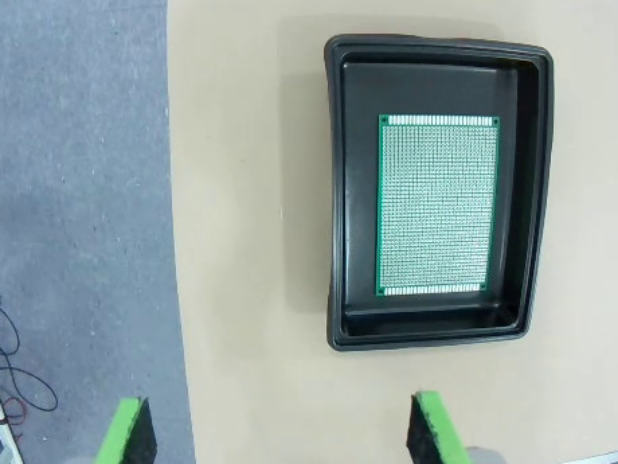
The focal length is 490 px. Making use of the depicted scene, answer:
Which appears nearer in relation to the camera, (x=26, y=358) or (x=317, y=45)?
(x=317, y=45)

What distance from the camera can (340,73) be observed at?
10.13 inches

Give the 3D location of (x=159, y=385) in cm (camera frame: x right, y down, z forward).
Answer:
(-44.5, 45.6, 134.5)

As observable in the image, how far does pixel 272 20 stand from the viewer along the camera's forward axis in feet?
0.88

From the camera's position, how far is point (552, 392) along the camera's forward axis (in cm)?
35.9

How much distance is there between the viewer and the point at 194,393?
342 mm

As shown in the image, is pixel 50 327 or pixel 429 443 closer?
pixel 429 443

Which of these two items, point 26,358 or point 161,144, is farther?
point 26,358

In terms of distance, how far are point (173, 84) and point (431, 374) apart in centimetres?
27.2

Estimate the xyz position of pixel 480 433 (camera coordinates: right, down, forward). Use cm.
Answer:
(14.7, 16.8, 36.8)

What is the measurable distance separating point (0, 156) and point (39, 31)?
357 mm

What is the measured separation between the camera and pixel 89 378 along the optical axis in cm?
133.6

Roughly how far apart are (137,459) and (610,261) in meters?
0.35

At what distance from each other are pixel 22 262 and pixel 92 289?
0.23 meters

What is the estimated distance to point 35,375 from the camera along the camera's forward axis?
1332mm

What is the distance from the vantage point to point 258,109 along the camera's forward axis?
0.28 meters

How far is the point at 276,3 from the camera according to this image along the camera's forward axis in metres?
0.27
